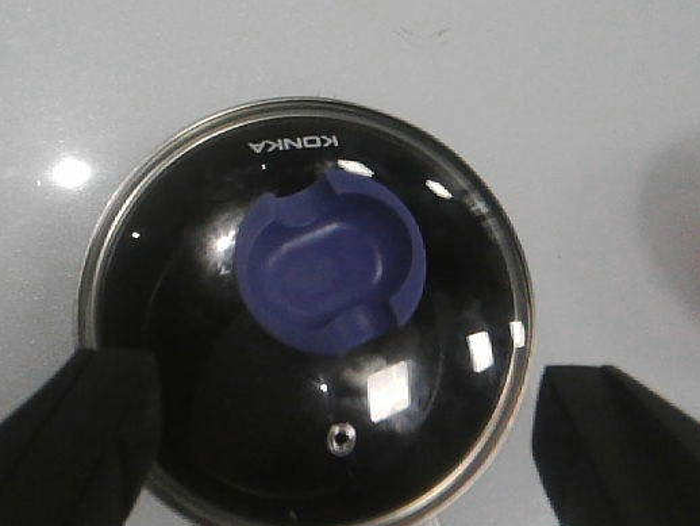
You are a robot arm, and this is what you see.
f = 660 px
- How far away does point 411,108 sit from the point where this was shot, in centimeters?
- Around 38 centimeters.
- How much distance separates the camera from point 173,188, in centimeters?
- Around 26 centimeters.
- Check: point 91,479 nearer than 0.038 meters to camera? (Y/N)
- N.
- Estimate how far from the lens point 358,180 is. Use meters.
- Around 0.22 meters.
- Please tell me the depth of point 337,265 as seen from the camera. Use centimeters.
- Around 21 centimeters.
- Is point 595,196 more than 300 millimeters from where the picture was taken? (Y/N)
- Y.
